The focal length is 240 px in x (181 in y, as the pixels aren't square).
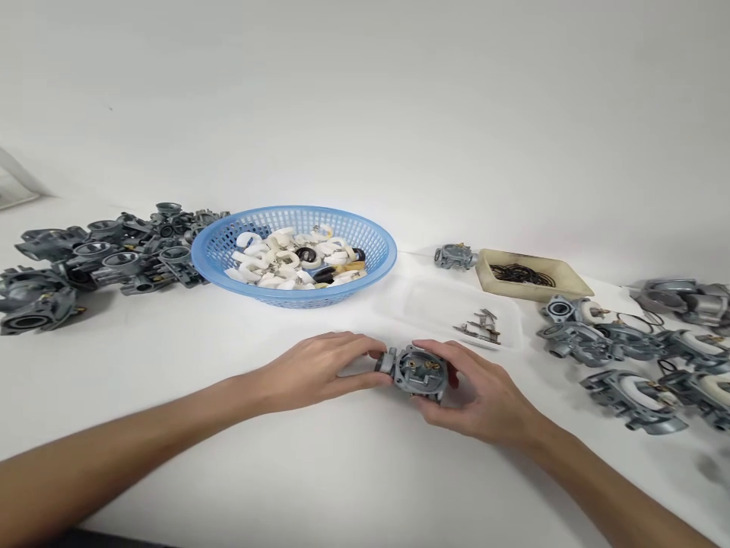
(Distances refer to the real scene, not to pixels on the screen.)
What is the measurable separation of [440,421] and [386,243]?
290 millimetres

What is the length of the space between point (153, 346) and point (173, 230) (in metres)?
0.29

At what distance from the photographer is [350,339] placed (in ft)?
0.82

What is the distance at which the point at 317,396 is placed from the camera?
22.2cm

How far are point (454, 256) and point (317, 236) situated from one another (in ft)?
0.89

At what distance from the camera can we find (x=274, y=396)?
0.21m

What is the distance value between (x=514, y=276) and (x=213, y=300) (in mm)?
547

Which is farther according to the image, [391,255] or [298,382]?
[391,255]

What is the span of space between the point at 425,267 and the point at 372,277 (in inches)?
8.51

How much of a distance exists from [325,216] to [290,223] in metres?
0.07

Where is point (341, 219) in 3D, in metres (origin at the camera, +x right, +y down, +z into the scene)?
(-0.046, -0.136, 0.445)

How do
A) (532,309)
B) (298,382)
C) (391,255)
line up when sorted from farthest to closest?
(532,309) → (391,255) → (298,382)

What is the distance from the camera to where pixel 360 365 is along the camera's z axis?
0.30 meters

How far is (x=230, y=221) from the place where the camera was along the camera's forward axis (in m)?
0.37

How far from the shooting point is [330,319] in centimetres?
35.1

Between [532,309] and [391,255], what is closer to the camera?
[391,255]

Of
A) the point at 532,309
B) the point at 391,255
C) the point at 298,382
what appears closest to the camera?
the point at 298,382

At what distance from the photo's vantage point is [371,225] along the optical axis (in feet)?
1.37

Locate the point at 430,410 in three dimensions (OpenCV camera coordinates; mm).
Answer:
(59, 162, 214)

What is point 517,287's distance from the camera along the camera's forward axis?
0.41m

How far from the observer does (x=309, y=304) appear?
327 mm

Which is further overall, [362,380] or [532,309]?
[532,309]

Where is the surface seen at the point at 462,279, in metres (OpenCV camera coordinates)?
(0.191, 0.015, 0.468)
